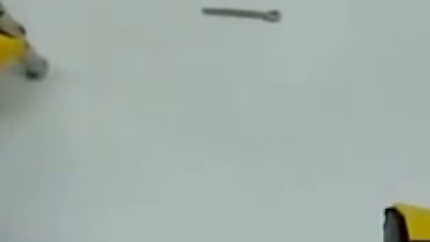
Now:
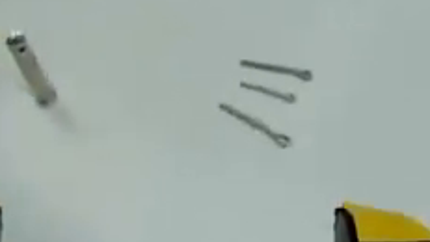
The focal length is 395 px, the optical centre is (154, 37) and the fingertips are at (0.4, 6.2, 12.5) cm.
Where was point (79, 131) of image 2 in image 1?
[74, 90]
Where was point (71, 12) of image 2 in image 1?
out of view
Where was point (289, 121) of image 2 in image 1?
[271, 1]
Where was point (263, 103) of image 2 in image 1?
out of view
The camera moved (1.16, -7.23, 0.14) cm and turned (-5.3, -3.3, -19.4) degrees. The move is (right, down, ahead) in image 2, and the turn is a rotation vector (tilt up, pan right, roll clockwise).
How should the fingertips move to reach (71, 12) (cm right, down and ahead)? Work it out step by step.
Same point in image 1: out of view, so can't triangulate
Estimated depth ≈ 33.5 cm
Right of the camera ≈ -7.2 cm
Down from the camera ≈ -2.2 cm
From the fingertips = (right, down, depth) - fingertips = (-7.2, -2.2, 33.5) - (0.4, 6.2, 12.5) = (-7.6, -8.4, 21.0) cm
If I closed now, would that point be between the fingertips? no
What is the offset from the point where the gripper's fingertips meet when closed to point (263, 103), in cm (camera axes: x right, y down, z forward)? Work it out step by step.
Same point in image 1: out of view, so can't triangulate
Estimated depth ≈ 25.9 cm
Right of the camera ≈ 7.4 cm
Down from the camera ≈ 4.5 cm
From the fingertips = (right, down, depth) - fingertips = (7.4, 4.5, 25.9) - (0.4, 6.2, 12.5) = (7.0, -1.7, 13.4) cm
If I closed now, would that point be between the fingertips? no
